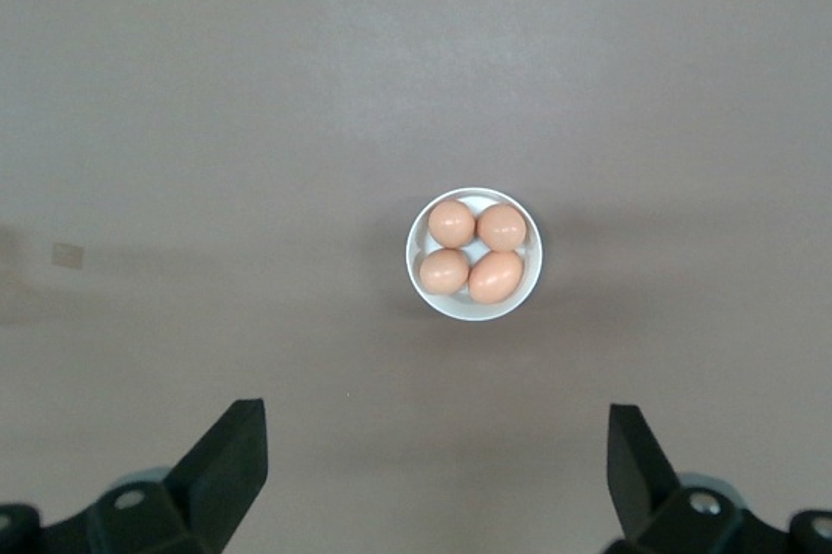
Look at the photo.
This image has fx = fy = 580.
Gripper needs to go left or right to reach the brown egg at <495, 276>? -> right
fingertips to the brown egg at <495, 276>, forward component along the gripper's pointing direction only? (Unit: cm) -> about 34.2 cm
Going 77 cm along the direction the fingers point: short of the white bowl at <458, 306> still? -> no
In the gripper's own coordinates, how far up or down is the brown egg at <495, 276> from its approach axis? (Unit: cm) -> 4.3 cm down
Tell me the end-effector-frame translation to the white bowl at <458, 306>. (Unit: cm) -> 0.6 cm left; 7.3 cm down; 35.2 cm forward
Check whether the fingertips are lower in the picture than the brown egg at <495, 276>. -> yes
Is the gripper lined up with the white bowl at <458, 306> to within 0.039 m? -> no
